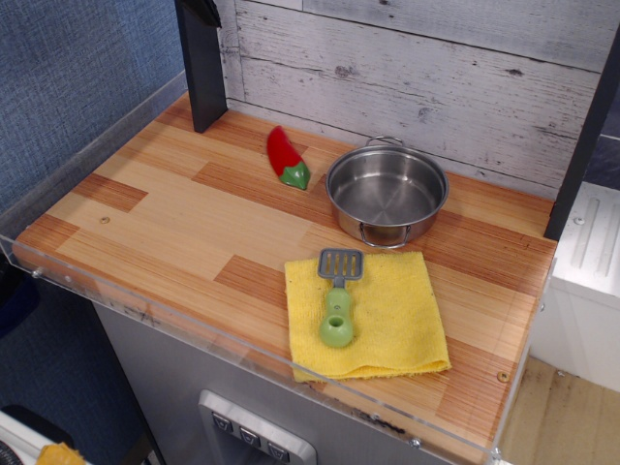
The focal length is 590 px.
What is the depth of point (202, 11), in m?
0.394
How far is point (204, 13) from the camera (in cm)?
39.6
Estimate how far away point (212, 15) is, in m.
0.400
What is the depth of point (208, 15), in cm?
39.9
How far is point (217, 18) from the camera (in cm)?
40.5
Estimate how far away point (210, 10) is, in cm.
39.6
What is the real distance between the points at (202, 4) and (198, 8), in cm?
0.4
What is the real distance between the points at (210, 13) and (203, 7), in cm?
0.8
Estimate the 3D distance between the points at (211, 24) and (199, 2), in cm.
2.3
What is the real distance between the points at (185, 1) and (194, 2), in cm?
0.6
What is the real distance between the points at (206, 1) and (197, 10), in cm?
0.9
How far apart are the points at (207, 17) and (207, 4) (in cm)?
1.2
